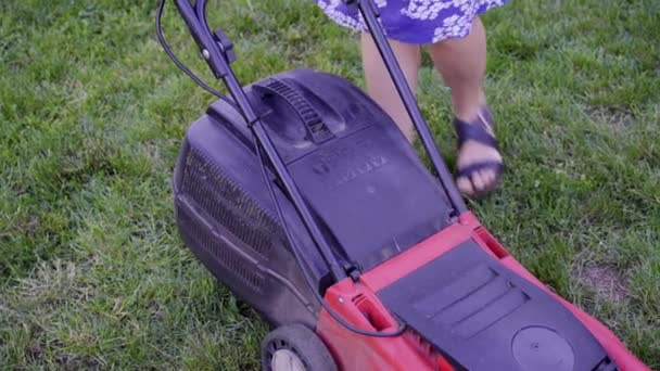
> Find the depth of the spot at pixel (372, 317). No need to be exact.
Close to 190 centimeters.
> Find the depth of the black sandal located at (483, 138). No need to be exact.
Close to 249 centimeters.
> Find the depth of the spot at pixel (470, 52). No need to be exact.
Close to 240 centimeters.
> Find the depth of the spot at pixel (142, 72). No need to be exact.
Close to 285 centimeters.
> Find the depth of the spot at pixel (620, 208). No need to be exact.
Close to 239 centimeters.
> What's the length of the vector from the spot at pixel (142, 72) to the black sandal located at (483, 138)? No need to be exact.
I'd say 82 centimeters.
